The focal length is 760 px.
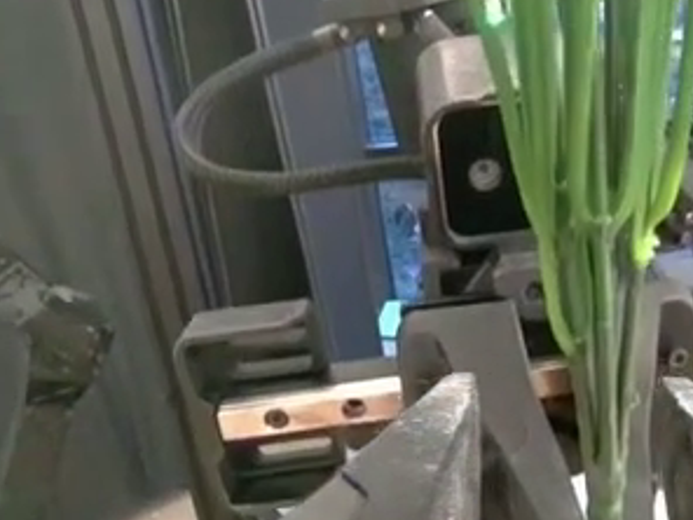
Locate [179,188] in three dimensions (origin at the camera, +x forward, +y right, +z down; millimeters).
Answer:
(480, -95, -42)

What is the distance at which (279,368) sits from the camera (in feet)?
0.68

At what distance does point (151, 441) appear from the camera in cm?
260.1

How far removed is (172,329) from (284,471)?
11.52 inches

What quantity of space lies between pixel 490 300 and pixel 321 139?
2649mm

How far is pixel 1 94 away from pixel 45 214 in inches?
12.78

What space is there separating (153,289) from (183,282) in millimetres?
18

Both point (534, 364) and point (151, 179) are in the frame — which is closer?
point (534, 364)

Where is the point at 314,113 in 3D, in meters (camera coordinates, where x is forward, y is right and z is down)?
(2.775, -0.095, -0.516)

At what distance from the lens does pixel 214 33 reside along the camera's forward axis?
2643 mm

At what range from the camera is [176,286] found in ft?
1.61

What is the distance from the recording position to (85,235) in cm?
236.7

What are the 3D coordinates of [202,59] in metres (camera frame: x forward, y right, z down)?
(2.632, -0.448, -0.651)

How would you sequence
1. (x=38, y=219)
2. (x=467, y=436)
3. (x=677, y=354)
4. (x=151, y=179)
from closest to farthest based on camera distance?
(x=467, y=436) < (x=677, y=354) < (x=151, y=179) < (x=38, y=219)

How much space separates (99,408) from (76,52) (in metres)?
2.16

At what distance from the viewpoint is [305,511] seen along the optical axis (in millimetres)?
69

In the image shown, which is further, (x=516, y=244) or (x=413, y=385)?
(x=516, y=244)

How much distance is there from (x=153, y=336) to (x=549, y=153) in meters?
0.42

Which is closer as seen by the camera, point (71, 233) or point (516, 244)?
point (516, 244)

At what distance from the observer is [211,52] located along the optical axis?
2.65m

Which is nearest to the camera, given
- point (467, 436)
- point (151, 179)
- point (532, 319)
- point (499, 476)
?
point (467, 436)

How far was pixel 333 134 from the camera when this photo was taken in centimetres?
288.0

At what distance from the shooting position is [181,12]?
2.56 meters
